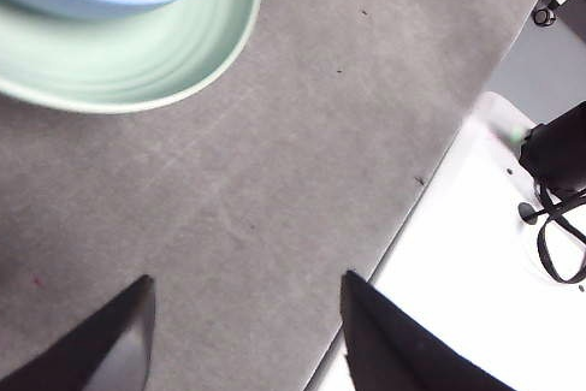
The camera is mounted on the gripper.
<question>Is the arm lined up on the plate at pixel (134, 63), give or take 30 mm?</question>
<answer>no</answer>
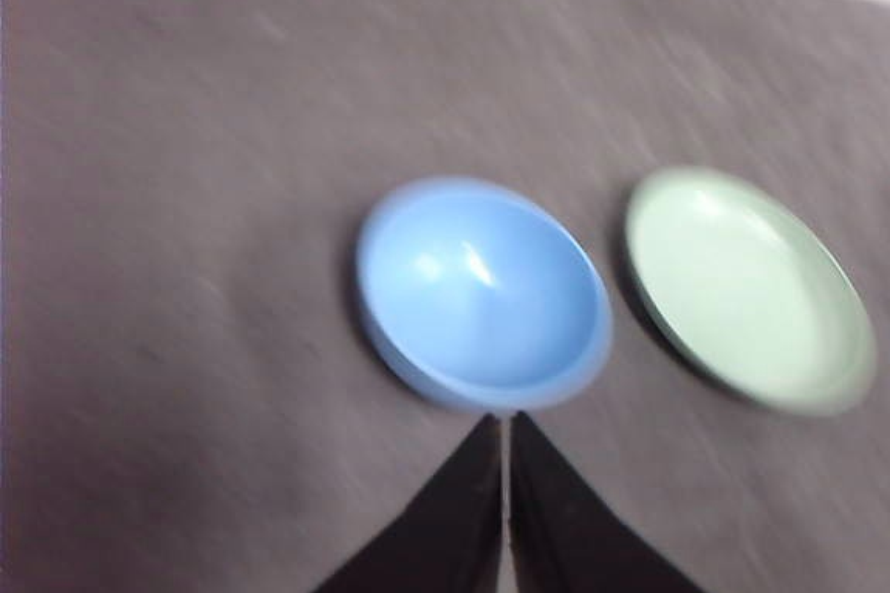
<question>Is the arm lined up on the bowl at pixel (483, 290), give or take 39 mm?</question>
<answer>no</answer>
